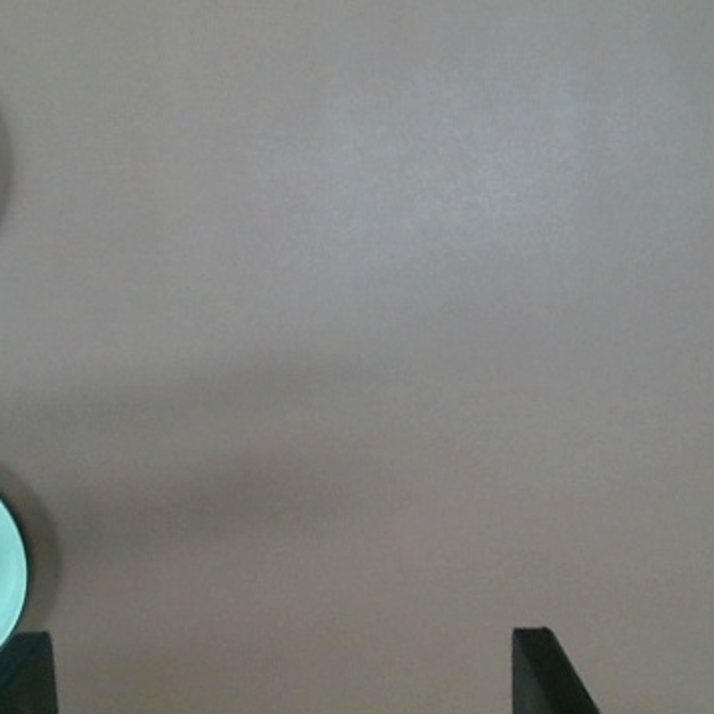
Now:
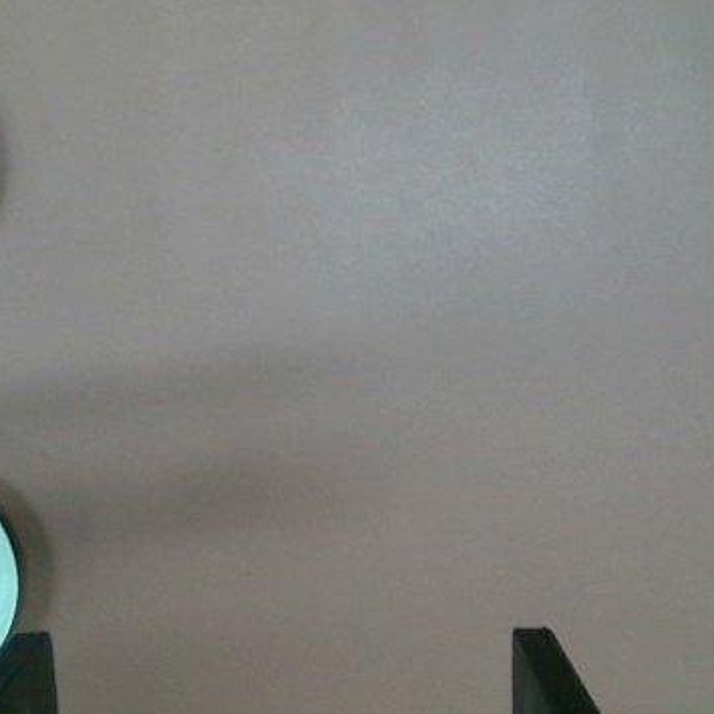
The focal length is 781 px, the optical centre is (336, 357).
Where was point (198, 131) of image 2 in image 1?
[196, 132]
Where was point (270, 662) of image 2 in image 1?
[271, 647]
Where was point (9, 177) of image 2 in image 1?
[14, 179]
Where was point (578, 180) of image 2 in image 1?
[565, 175]
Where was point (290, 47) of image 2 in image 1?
[285, 50]
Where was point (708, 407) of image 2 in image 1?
[696, 395]
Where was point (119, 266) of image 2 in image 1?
[122, 263]
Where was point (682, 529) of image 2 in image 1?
[671, 515]
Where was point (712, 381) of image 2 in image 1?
[699, 370]
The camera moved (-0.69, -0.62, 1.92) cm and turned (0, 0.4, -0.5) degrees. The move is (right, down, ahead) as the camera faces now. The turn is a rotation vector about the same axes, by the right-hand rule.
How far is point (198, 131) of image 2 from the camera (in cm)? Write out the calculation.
Same point in image 1: (196, 132)
Lens distortion: small
Corrected for the turn = (196, 132) rotated by (0, -0.4, 0.5) degrees = (192, 130)
Shift in x = 192 - 198 = -6 px, too small to triangulate
Estimated depth: about 59.1 cm
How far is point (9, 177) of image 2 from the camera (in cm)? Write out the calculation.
Same point in image 1: (14, 179)
Lens distortion: small
Corrected for the turn = (14, 179) rotated by (0, -0.4, 0.5) degrees = (9, 176)
Shift in y = 176 - 177 = -1 px, too small to triangulate
Estimated depth: about 59.4 cm
